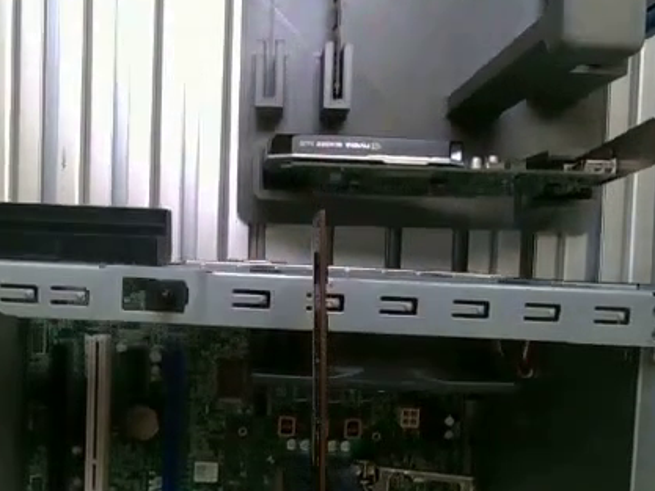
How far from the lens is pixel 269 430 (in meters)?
0.338

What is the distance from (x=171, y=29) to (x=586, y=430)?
287mm

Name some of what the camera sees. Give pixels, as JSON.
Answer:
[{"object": "ram", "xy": [322, 369]}]

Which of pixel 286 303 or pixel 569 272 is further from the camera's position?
pixel 569 272

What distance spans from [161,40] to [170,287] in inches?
8.42

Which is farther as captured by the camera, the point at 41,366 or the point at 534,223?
the point at 534,223

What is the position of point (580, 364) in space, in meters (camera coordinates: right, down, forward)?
(0.099, 0.047, 0.249)

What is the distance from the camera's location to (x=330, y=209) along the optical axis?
0.354m

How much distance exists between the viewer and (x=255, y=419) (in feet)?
1.107

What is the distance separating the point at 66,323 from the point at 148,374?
0.173 ft

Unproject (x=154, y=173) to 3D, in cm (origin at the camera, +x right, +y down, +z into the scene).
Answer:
(-9.6, -4.0, 34.3)

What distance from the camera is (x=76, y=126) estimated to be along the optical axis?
0.339 m

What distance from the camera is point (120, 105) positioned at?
34.2 centimetres

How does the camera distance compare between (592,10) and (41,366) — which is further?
(41,366)

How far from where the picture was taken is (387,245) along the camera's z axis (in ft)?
1.175

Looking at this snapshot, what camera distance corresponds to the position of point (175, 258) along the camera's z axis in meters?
0.342

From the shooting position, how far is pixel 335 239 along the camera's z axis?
0.354 metres

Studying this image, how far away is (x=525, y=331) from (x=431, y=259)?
171 mm
